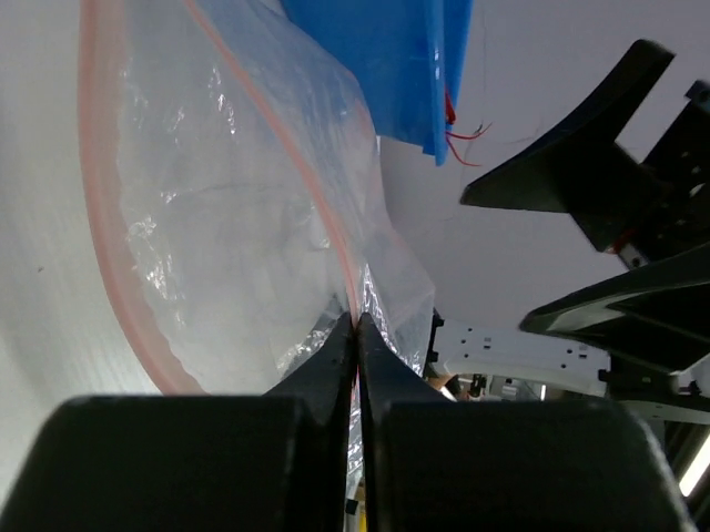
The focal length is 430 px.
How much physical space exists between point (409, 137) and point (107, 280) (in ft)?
1.085

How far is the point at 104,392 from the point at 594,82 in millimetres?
736

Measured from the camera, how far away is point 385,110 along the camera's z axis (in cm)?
41.8

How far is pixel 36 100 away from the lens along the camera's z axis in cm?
16.0

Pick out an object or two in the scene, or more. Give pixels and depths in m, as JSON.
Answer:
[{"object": "pale pink zipper strip", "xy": [102, 222], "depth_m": 0.207}]

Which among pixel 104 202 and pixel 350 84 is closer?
pixel 104 202

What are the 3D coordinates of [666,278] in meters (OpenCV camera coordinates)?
(0.122, 0.007, 0.170)

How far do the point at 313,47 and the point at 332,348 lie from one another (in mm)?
323

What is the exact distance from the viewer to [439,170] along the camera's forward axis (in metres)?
0.783

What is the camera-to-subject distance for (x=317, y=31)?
352mm

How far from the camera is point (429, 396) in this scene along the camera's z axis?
0.080 metres

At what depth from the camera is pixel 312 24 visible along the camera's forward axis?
1.142 ft

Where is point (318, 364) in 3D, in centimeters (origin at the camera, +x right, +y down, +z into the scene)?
(-0.9, 2.3, 10.1)

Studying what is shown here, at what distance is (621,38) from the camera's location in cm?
62.0

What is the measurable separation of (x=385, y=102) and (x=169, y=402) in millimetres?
408

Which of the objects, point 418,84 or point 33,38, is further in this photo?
point 418,84

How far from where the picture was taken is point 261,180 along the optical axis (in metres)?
0.356

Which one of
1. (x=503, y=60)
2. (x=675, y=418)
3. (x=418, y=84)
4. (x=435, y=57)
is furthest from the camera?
(x=503, y=60)
